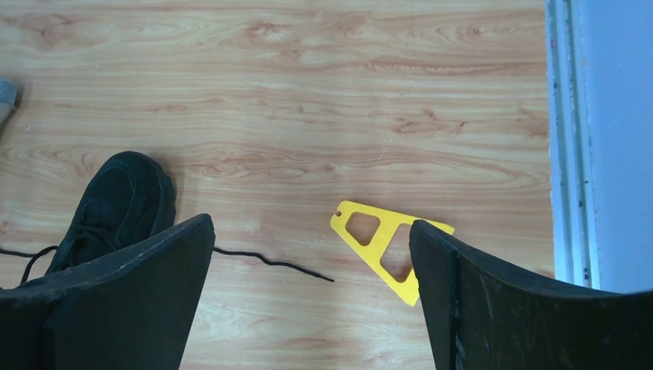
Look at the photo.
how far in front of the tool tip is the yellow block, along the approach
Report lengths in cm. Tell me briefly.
9.5 centimeters or so.
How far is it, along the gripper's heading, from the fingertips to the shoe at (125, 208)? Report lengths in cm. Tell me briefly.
12.1 centimeters in the pointing direction.
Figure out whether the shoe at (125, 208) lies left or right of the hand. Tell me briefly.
Left!
